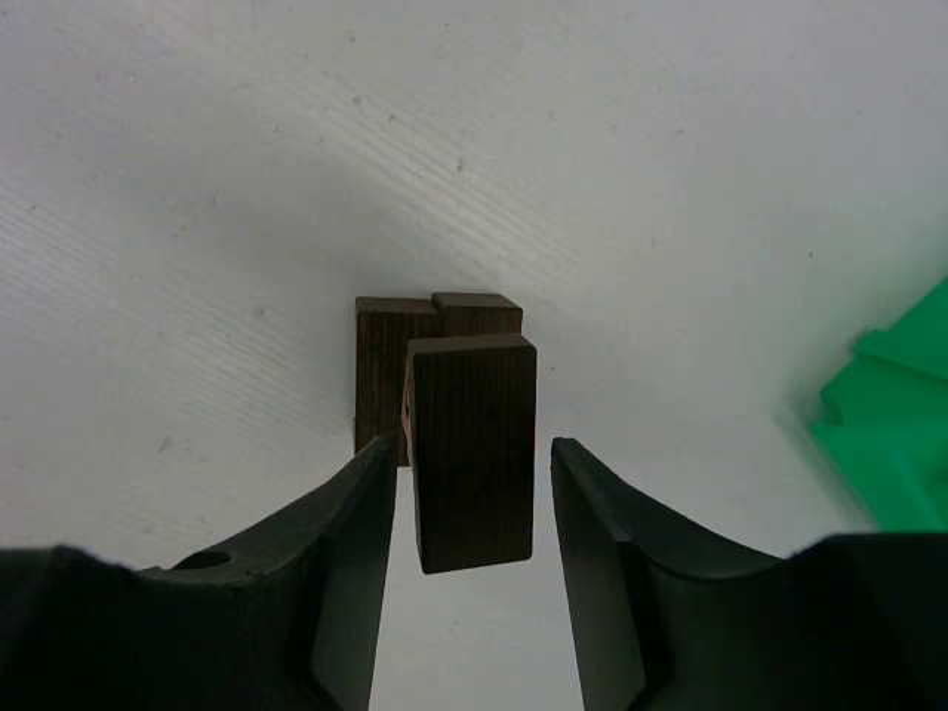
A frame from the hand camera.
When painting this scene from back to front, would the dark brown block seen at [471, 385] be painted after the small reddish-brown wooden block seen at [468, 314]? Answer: yes
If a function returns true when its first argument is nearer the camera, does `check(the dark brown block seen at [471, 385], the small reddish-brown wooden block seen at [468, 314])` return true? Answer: yes
